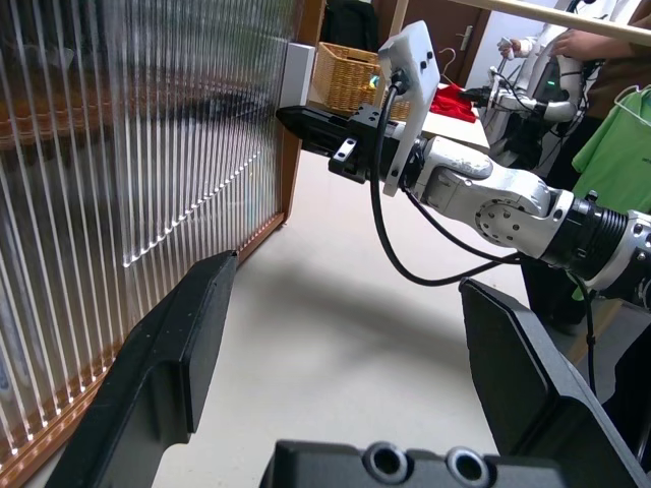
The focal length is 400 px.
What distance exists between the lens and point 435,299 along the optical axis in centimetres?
37.9

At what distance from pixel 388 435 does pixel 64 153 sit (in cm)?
23.3

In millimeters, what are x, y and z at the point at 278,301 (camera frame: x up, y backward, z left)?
(-47, -343, 39)

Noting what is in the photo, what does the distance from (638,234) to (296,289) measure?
0.262m

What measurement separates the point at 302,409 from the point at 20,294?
17.4 centimetres

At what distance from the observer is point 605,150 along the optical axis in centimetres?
101.5

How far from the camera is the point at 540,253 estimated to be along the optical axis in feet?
0.983

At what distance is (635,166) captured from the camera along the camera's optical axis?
3.026ft

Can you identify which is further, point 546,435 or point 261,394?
point 261,394

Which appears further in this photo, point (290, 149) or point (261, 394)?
point (290, 149)

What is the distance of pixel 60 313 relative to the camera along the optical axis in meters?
0.172

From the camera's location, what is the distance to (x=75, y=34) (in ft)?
0.449

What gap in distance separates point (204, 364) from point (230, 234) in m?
0.250

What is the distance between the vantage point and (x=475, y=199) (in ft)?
1.001

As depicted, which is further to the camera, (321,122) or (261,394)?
(321,122)

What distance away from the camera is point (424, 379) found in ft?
0.982

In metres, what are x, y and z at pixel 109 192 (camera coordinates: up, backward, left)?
(0.023, -0.175, 0.094)

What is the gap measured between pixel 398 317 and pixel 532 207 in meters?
0.139

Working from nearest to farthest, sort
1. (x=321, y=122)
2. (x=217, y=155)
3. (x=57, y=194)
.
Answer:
(x=57, y=194) < (x=217, y=155) < (x=321, y=122)

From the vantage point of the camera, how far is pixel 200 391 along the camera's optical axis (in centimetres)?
7.8

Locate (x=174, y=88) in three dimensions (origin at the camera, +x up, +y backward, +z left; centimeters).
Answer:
(7.7, -19.5, 7.3)

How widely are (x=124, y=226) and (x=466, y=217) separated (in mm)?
244

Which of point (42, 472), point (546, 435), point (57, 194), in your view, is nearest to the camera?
point (546, 435)
